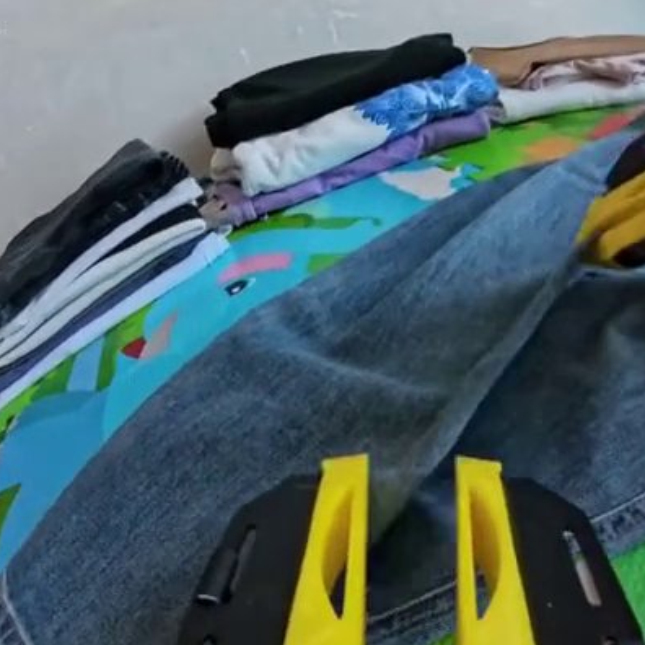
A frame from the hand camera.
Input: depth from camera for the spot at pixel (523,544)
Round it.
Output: About 0.08 m.
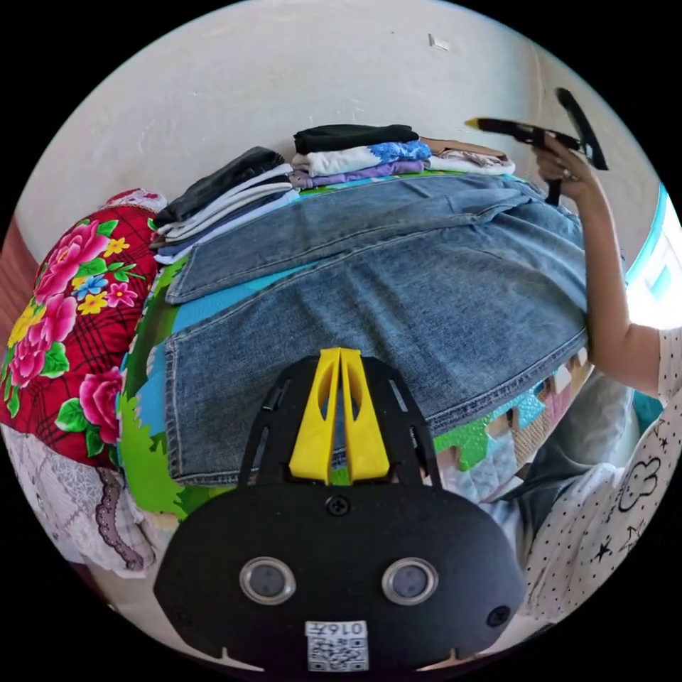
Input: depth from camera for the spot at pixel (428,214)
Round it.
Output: About 0.28 m.
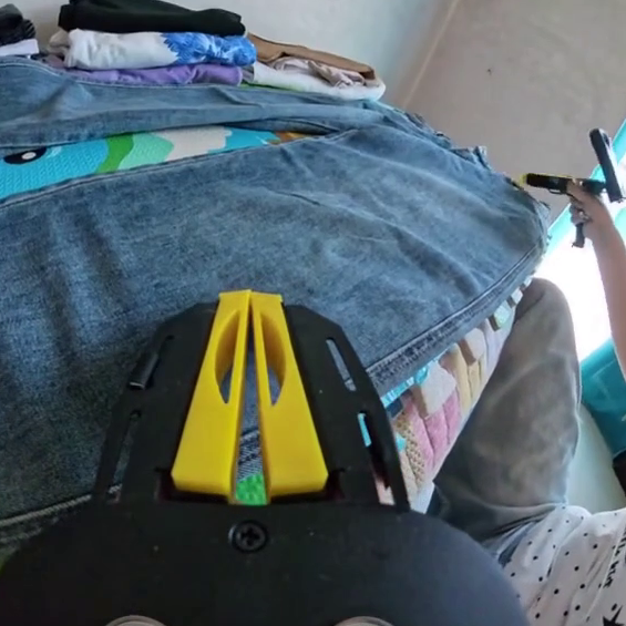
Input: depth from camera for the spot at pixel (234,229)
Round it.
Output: About 0.23 m.
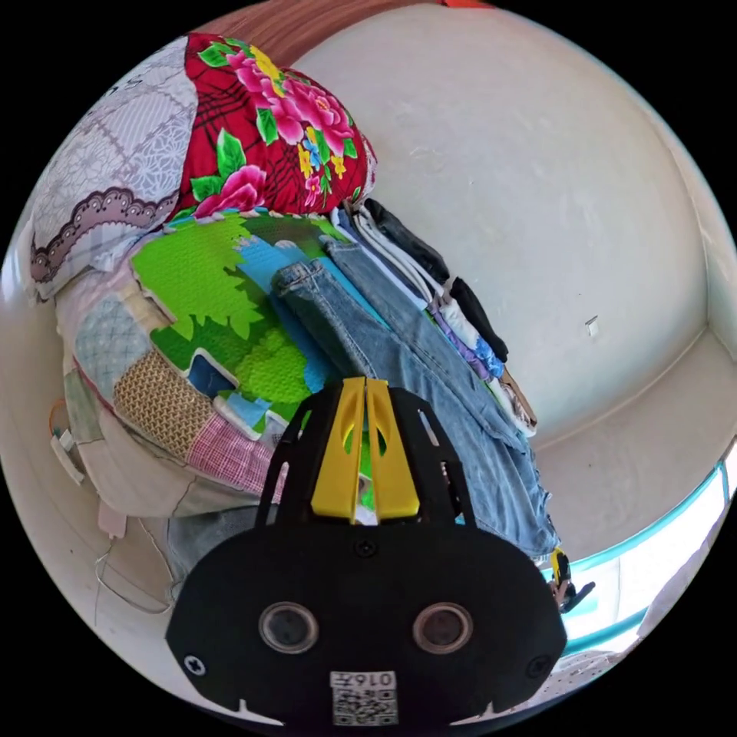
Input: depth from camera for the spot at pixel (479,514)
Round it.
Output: About 0.29 m.
